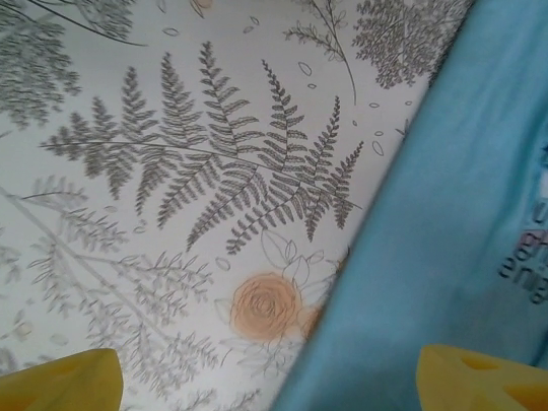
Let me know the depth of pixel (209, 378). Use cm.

It's 21.7 cm away.

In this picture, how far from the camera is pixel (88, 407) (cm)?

I'd estimate 7.6 cm.

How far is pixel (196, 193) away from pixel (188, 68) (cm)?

The distance is about 6.0 cm.

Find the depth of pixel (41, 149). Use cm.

Pixel (41, 149) sits about 17.7 cm away.

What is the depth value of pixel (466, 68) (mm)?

Approximately 226 mm.

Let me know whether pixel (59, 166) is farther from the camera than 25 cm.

Nope.

